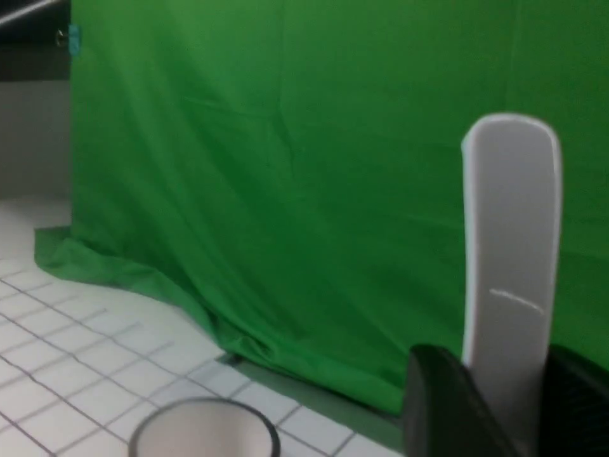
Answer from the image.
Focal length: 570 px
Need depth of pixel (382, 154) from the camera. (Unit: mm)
440 mm
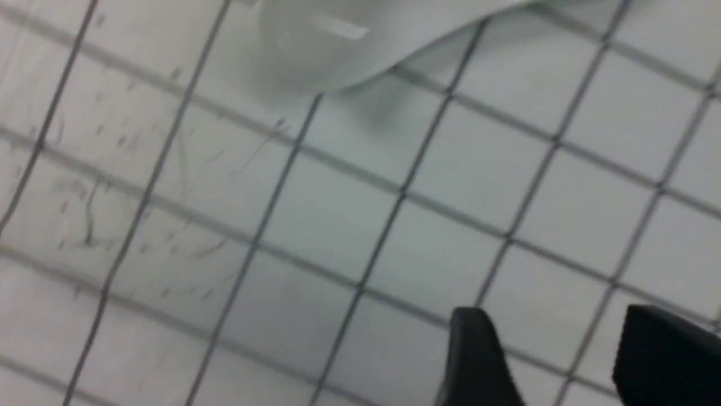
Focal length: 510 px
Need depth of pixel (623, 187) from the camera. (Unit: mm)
214 mm
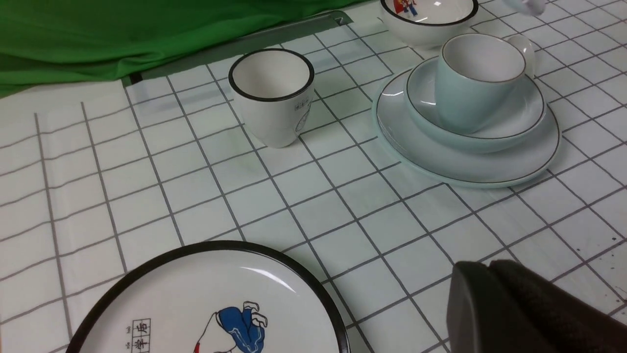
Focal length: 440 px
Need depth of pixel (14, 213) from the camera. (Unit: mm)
392 mm
